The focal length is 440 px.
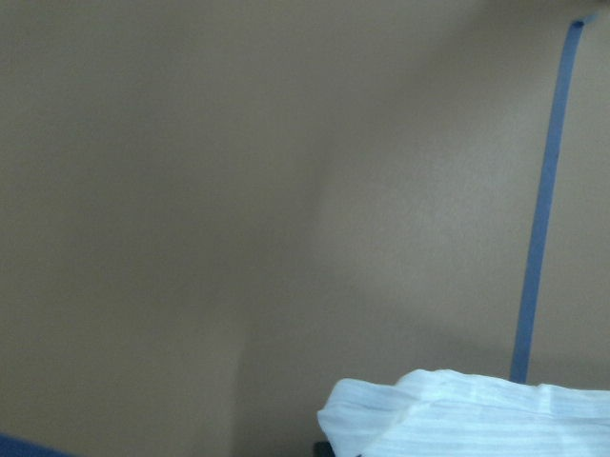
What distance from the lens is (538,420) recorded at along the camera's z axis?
0.723ft

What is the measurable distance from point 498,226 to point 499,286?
0.036 meters

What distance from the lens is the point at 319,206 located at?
24.8cm

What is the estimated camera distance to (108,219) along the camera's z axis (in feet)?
0.737

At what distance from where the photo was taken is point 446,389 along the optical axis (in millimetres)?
211

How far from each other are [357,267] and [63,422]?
0.519 feet

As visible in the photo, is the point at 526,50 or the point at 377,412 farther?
the point at 526,50

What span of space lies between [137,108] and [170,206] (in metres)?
0.060

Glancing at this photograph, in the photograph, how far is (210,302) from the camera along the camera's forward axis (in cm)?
22.3

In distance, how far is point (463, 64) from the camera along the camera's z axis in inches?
11.55

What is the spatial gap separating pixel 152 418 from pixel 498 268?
20.2 centimetres

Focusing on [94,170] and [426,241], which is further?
[426,241]

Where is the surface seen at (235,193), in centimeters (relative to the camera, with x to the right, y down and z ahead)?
(-3.8, -2.0, 24.1)

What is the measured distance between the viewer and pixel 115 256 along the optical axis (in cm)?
22.0

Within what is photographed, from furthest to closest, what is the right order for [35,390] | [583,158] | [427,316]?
[583,158] → [427,316] → [35,390]

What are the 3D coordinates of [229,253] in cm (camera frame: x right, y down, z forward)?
(-4.0, 1.2, 23.2)

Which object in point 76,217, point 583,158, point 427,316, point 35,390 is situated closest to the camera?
point 35,390

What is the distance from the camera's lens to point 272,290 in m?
0.231

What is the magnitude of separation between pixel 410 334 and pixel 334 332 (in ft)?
0.139

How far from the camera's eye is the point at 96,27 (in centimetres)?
25.2

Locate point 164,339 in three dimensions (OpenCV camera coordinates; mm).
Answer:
(-68, 52, 214)

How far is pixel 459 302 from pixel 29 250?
225 millimetres

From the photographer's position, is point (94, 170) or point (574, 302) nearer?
point (94, 170)
